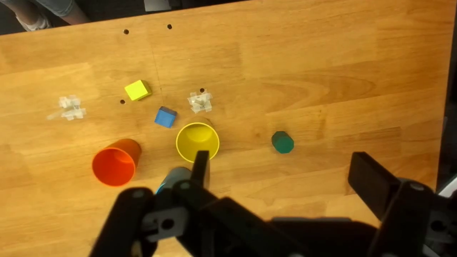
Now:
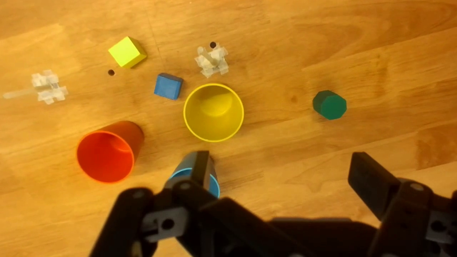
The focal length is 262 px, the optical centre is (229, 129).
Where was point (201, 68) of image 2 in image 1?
[191, 106]
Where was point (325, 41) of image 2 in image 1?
[283, 96]
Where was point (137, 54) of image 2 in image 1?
[146, 93]
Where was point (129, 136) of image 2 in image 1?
[132, 151]
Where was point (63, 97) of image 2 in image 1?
[81, 116]
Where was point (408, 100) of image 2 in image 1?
[340, 143]
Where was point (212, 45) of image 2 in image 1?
[201, 91]
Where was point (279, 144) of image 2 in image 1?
[244, 167]
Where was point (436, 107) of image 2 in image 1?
[359, 150]
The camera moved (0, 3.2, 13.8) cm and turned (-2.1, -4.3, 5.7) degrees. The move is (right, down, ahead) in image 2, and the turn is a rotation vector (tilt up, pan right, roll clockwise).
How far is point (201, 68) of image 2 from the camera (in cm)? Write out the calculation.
In image 1: (191, 106)
Lens distortion: small
With the camera's turn undone = (191, 106) rotated by (2.1, 4.3, -5.7) degrees = (208, 99)
Disparity in y = 99 - 68 = 31 px
Pixels from centre = 99 - 129 = -30 px
Depth = (focal length * move down - pixels from centre * move ahead) / disparity = (262 * 3.2 - (-30) * 13.8) / 31 = (838.4 - (-414)) / 31 = 1252.4 / 31 = 40.4 cm
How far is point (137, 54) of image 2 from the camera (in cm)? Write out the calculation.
In image 1: (146, 93)
Lens distortion: small
With the camera's turn undone = (146, 93) rotated by (2.1, 4.3, -5.7) degrees = (163, 91)
Disparity in y = 91 - 54 = 37 px
Pixels from centre = 91 - 129 = -38 px
Depth = (focal length * move down - pixels from centre * move ahead) / disparity = (262 * 3.2 - (-38) * 13.8) / 37 = (838.4 - (-524.4)) / 37 = 1362.8 / 37 = 36.8 cm
